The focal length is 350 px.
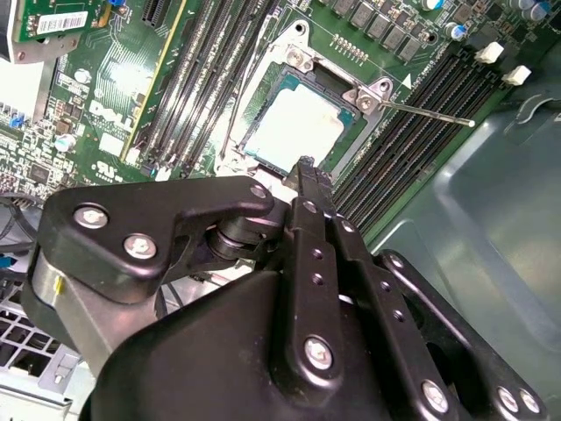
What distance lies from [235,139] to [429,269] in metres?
0.134

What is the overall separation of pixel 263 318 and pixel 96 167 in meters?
0.198

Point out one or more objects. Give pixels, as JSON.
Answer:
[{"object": "thin lever", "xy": [429, 113]}]

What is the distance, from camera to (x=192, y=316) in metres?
0.065

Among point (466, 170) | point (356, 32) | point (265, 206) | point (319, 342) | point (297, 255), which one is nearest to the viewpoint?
point (319, 342)

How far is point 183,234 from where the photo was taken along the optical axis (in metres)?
0.093

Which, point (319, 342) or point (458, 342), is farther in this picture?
point (458, 342)

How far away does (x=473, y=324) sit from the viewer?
152 mm

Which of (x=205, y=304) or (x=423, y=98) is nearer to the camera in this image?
(x=205, y=304)

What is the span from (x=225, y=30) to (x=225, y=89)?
0.030 metres

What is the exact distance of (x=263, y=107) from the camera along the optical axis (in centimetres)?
19.9

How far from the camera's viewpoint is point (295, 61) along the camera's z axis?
0.184 meters

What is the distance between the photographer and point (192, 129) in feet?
0.680

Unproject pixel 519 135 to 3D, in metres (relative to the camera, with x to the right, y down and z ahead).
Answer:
(0.127, -0.039, 0.181)

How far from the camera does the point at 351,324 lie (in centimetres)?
8.4

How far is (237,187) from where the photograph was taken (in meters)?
0.110

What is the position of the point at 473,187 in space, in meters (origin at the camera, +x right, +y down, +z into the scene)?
(0.109, -0.012, 0.193)
